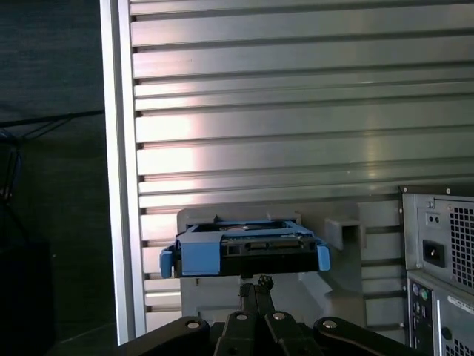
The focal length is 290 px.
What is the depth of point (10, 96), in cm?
119.4
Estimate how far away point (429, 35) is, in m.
0.359
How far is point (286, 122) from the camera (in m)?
0.358
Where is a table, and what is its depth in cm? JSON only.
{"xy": [296, 111], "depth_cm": 35.8}
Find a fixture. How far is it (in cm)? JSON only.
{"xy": [341, 232], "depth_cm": 31.1}
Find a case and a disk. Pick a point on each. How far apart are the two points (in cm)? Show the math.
Case: at (444, 259), depth ≈ 30.0 cm
Disk: at (244, 253), depth ≈ 20.2 cm
Gap across the image ≈ 21.2 cm
Depth gap = 30.0 − 20.2 = 9.8 cm
Distance = √(gap across the image² + depth gap²) = √(21.2² + 9.8²) = 23.4 cm
